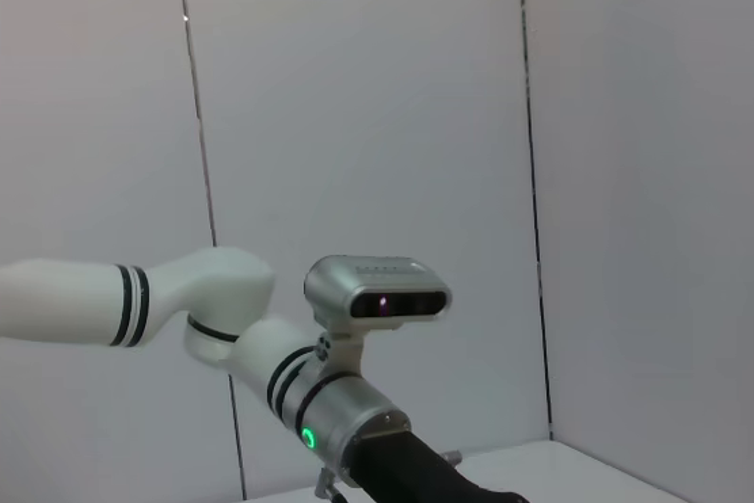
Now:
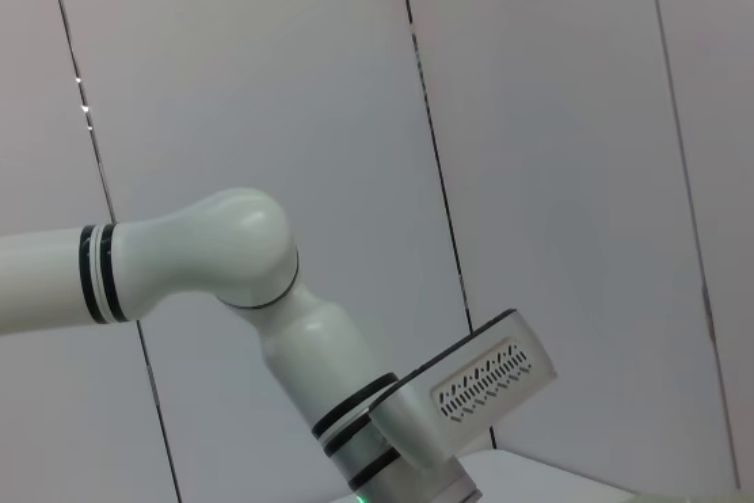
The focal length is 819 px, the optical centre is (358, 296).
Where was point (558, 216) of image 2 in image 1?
[651, 217]
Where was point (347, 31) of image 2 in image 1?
[455, 6]
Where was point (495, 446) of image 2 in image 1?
[552, 438]
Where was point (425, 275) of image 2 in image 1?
[503, 261]
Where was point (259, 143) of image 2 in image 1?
[354, 111]
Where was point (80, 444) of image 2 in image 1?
[152, 386]
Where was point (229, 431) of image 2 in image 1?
hidden
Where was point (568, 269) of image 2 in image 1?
[655, 272]
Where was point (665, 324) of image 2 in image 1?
[751, 341]
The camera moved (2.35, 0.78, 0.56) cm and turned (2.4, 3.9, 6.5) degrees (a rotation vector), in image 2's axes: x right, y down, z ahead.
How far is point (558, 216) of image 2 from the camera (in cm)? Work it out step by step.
Match in image 1: (651, 217)
Lens distortion: small
Without the rotation = (651, 217) rotated by (-2.4, -3.9, -6.5) degrees = (580, 224)
Disparity in x = 580 - 558 = 22 px
Pixels from centre = 580 - 358 = 222 px
Depth = (focal length * move right - pixels from centre * move ahead) / disparity = (819 * 2.35 - 222 * 0.56) / 22 = (1924.65 - 124.32) / 22 = 1800.33 / 22 = 81.8 cm
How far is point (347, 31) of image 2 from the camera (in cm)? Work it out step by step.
Match in image 1: (455, 6)
Lens distortion: small
Without the rotation = (455, 6) rotated by (-2.4, -3.9, -6.5) degrees = (367, 39)
Disparity in x = 367 - 347 = 20 px
Pixels from centre = 367 - 358 = 9 px
Depth = (focal length * move right - pixels from centre * move ahead) / disparity = (819 * 2.35 - 9 * 0.56) / 20 = (1924.65 - 5.04) / 20 = 1919.61 / 20 = 96.0 cm
